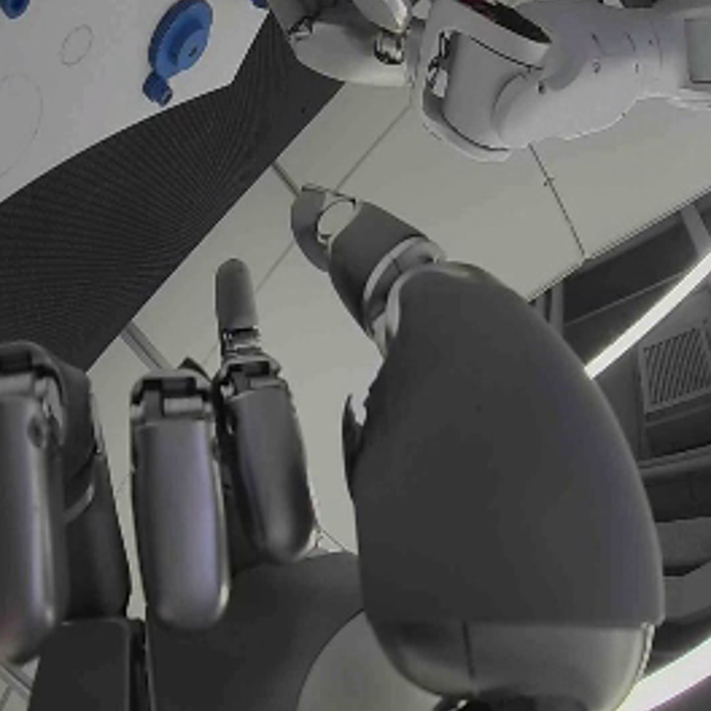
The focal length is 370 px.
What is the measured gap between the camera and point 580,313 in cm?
260.5

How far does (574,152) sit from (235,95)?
1.393 meters

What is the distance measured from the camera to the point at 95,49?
0.162 m

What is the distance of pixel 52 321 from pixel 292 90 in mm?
575

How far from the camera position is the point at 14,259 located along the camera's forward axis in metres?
0.223

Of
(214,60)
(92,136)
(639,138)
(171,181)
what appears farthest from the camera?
(639,138)

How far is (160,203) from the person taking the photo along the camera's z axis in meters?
0.487

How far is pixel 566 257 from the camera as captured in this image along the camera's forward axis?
1.417 meters

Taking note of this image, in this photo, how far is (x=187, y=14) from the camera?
20.6 centimetres

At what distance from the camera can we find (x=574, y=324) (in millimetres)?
2609

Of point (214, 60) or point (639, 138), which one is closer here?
point (214, 60)

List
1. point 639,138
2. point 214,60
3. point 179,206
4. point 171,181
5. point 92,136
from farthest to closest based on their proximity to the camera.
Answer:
point 639,138
point 179,206
point 171,181
point 214,60
point 92,136

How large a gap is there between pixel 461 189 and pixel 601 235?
66.1 cm

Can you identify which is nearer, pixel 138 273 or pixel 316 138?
pixel 138 273

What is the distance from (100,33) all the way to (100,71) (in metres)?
0.030

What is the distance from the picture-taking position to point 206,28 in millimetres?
231

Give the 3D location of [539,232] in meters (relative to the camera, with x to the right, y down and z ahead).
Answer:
(0.783, -0.409, 1.393)

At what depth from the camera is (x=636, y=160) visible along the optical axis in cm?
120.6

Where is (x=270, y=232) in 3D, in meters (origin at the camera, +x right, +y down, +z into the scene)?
(-0.279, -0.327, 1.158)

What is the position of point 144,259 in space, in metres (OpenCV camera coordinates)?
(-0.397, -0.144, 0.601)

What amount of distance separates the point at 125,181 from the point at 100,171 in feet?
0.217

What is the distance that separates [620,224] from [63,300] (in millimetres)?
1857

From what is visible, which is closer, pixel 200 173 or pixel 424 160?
pixel 200 173
